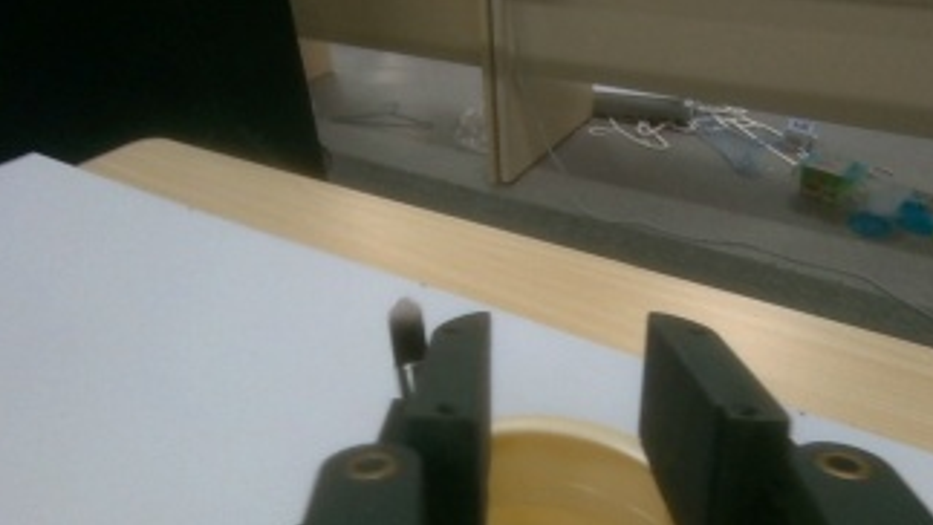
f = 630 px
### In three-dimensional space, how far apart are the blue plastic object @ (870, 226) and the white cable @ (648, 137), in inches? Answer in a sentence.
The blue plastic object @ (870, 226) and the white cable @ (648, 137) are 29.6 inches apart.

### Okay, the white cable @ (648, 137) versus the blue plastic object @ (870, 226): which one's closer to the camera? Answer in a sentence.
Between the white cable @ (648, 137) and the blue plastic object @ (870, 226), the one closer to the camera is the blue plastic object.

